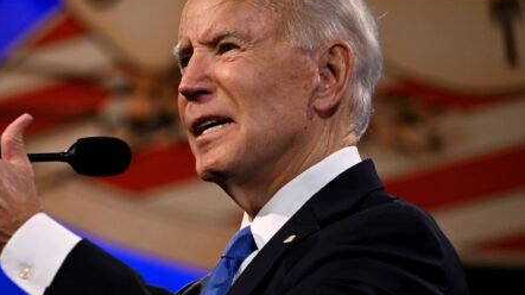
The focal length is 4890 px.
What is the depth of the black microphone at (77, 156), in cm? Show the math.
Edges: (27, 156), (131, 156)
Physical span across the view ≈ 9.4 cm
Apparent span = 131 - 27 = 104 px
Distance from the camera = focal length × physical span / apparent span = 4890 × 9.4 / 104 = 442.0 cm
